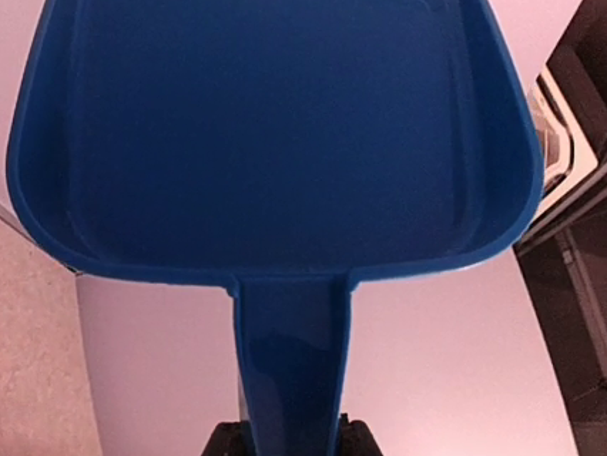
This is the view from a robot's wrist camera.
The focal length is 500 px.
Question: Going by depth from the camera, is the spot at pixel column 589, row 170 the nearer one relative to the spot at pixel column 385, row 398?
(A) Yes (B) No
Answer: (B) No

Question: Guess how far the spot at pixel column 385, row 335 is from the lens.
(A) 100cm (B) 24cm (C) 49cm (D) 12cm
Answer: (A) 100cm

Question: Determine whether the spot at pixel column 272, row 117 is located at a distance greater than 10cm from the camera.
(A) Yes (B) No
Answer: (A) Yes

